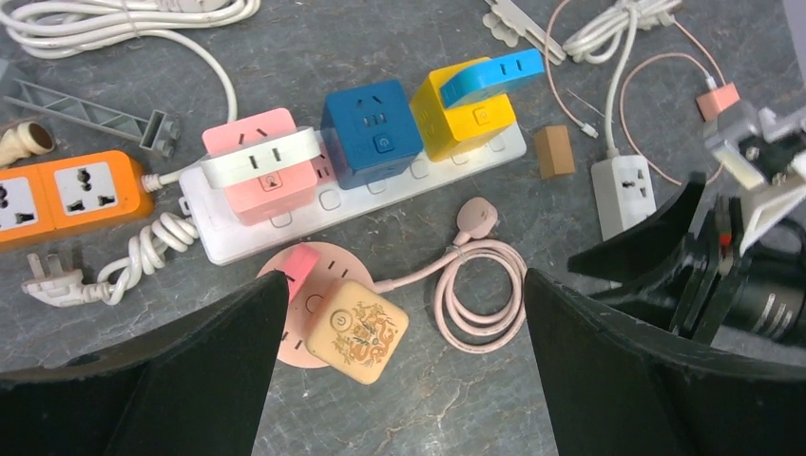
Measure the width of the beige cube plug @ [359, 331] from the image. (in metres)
I'd put it at 0.059 metres.
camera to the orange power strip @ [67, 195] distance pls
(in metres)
Roughly 0.289 metres from the viewpoint.
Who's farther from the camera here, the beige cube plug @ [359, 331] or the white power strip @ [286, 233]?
the white power strip
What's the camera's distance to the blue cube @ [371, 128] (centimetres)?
I'd say 29.5 centimetres.
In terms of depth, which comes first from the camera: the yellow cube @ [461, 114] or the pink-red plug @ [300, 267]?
The pink-red plug is nearer.
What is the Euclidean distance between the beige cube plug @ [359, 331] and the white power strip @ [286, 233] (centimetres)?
Somewhere around 10.5 centimetres.
